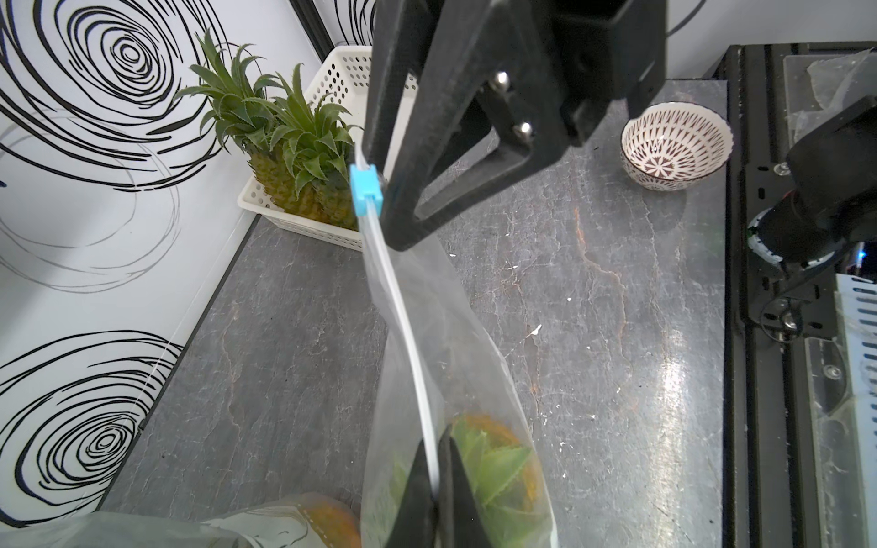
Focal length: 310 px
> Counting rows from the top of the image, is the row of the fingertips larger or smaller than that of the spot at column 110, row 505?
smaller
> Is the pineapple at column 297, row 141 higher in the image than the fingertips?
yes
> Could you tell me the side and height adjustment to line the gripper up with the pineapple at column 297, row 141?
146 millimeters to the left / 61 millimeters up
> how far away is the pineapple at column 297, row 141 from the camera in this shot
roughly 323 millimeters
